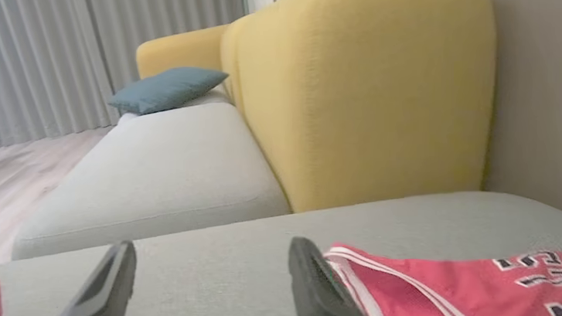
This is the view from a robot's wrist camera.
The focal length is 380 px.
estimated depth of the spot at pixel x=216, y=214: 69 cm
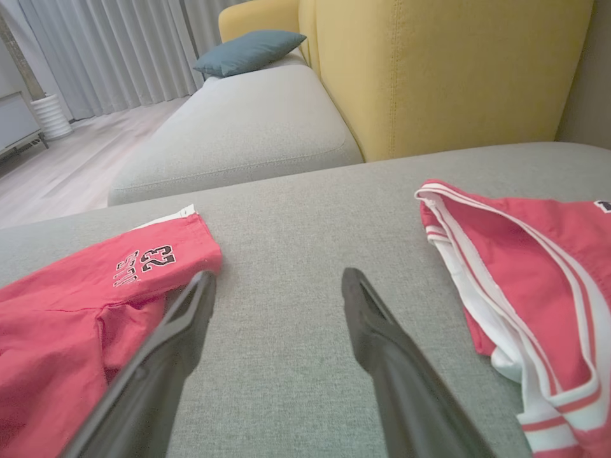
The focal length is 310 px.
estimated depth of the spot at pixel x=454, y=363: 19 cm
